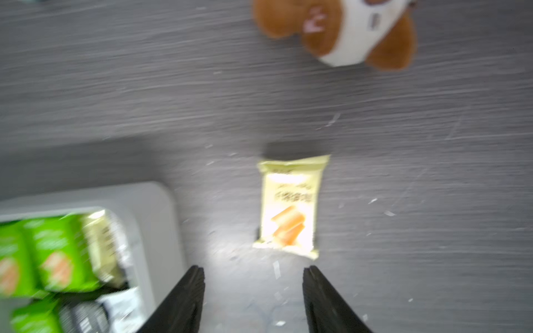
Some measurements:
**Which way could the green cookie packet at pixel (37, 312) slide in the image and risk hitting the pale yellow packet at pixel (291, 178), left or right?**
right

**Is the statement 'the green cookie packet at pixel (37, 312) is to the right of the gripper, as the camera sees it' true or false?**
false

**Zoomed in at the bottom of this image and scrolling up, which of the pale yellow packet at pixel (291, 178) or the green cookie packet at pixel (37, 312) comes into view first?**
the green cookie packet

